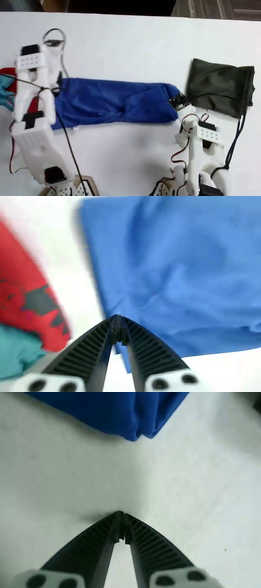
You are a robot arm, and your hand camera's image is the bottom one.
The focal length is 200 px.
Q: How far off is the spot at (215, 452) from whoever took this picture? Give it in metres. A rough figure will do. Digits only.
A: 0.13
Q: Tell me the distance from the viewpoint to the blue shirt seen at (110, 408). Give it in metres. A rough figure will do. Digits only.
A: 0.10
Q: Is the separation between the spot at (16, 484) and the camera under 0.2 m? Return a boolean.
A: true
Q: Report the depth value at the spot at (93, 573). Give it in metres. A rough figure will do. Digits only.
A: 0.08
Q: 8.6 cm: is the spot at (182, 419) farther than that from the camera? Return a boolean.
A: true
